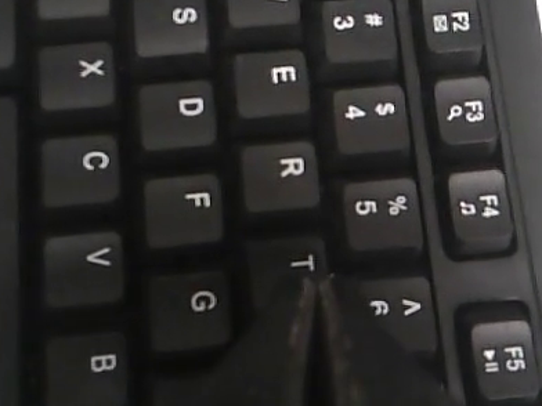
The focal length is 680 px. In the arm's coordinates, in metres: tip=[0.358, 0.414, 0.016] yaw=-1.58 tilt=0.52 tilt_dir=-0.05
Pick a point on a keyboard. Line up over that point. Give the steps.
Keyboard: at (172, 91)
Going straight down, the gripper lands at: (314, 359)
Gap right in the image ≈ -0.028 m
Gap up in the image ≈ 0.050 m
Image right, in the arm's axes = (cos(yaw), sin(yaw)) = (cos(-1.58), sin(-1.58)) = (-0.009, -1.000)
Image up, in the arm's axes = (-sin(yaw), cos(yaw)) = (1.000, -0.009)
Move = gap right * image right + gap up * image up = -0.028 * (-0.009, -1.000) + 0.050 * (1.000, -0.009) = (0.050, 0.028) m
Target = tip + move = (0.358, 0.414) + (0.050, 0.028) = (0.408, 0.442) m
Distance to move = sqrt(0.050^2 + 0.028^2) = 0.057 m
Lined up before moving (within 0.02 m)? 0.057 >= 0.02, so no
